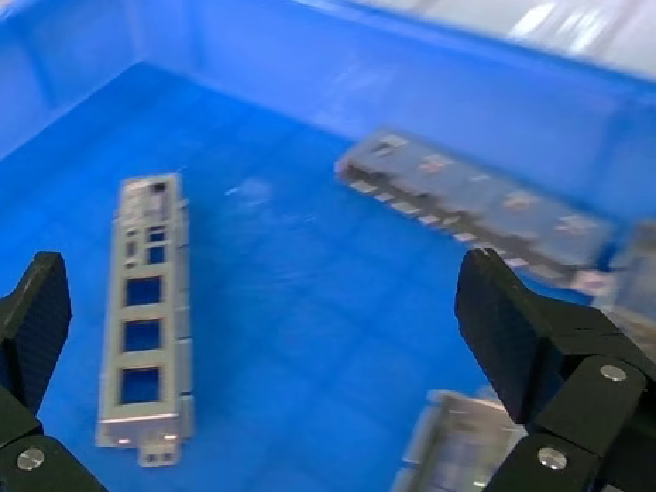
proximity winner the surface at <182, 151> vs the surface at <466, 475>: The surface at <466, 475>.
d(the surface at <178, 61>, the surface at <466, 475>): 30.9 centimeters.
viewer distance to the surface at <618, 289>: 25.3 centimeters.
line length the surface at <632, 109> to the surface at <222, 216>: 18.6 centimeters.
lens-to-surface at <222, 216> distance: 31.9 centimeters.
est. distance the surface at <182, 151> to the surface at <618, 289>: 23.1 centimeters.
